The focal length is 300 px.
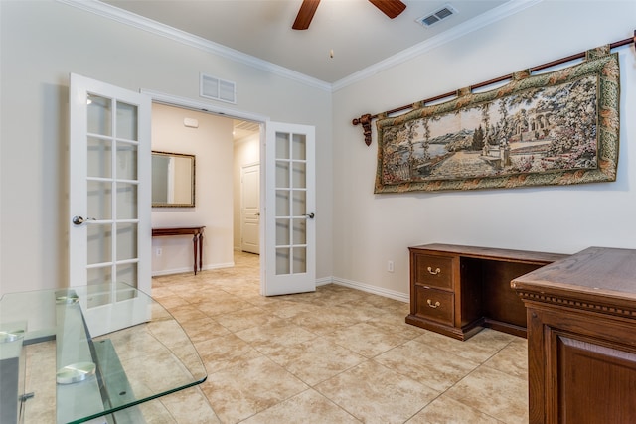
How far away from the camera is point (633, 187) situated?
202 centimetres

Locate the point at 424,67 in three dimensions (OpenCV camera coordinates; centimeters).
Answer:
(113, -154, 320)

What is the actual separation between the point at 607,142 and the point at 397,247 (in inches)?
77.5

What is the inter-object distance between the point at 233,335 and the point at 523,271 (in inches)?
96.1

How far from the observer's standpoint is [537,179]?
240cm

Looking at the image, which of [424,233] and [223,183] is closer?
[424,233]

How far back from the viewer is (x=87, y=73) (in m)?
2.57

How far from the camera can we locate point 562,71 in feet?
7.44

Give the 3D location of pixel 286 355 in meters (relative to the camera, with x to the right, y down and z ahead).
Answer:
(-0.22, 1.01, 2.11)

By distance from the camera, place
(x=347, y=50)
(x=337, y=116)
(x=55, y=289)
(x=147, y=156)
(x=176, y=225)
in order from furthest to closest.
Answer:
(x=176, y=225) → (x=337, y=116) → (x=347, y=50) → (x=147, y=156) → (x=55, y=289)

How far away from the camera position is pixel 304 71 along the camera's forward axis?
12.7 ft

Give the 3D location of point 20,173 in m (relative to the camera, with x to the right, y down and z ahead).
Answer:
(-2.25, -0.29, 2.28)

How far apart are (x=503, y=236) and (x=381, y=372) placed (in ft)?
5.36

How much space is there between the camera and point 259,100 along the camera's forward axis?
361 cm

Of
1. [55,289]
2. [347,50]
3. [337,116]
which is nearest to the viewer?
[55,289]

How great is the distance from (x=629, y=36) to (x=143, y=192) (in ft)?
12.7

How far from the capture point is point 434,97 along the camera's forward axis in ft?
10.1

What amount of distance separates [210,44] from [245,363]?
122 inches

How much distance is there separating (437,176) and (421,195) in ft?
0.89

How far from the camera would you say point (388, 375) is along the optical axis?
6.08 feet

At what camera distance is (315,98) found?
163 inches

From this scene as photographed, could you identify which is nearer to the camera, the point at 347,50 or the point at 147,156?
the point at 147,156

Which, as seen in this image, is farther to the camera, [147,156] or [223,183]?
[223,183]
